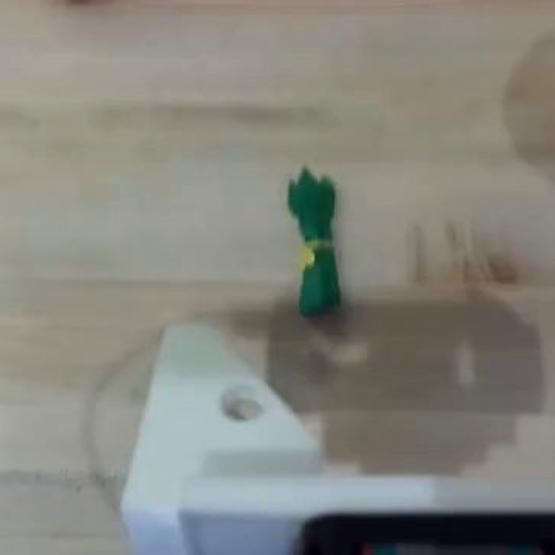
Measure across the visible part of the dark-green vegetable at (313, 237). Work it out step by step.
True size ≈ 11.1 cm
Edge pixels: (309, 169), (318, 314)
Size in pixels = √((318 − 309)² + (314 − 169)²) = 145 px
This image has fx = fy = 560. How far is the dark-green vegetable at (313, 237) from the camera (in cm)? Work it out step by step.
Distance from the camera = focal length × true size ÷ size in pixels = 560 × 11.1 ÷ 145 = 42.9 cm
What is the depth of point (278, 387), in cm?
39.3
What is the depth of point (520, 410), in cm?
38.6
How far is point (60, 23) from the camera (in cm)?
47.1
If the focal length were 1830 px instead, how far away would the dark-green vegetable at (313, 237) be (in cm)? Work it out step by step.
Distance from the camera = focal length × true size ÷ size in pixels = 1830 × 11.1 ÷ 145 = 140.1 cm
